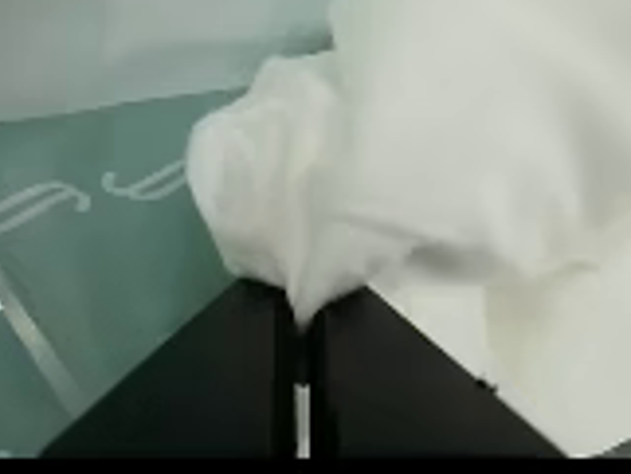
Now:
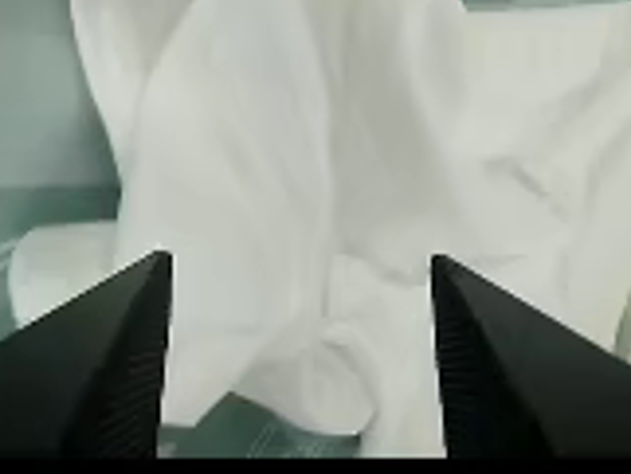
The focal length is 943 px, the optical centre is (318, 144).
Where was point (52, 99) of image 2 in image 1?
out of view
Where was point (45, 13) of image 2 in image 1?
out of view
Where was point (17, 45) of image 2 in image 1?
out of view
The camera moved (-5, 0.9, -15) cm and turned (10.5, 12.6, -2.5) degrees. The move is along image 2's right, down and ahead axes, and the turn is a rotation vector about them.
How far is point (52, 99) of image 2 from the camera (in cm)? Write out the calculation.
Same point in image 1: out of view, so can't triangulate
Estimated depth: about 24.9 cm
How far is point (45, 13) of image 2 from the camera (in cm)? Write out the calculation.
Same point in image 1: out of view, so can't triangulate
Estimated depth: about 23.8 cm
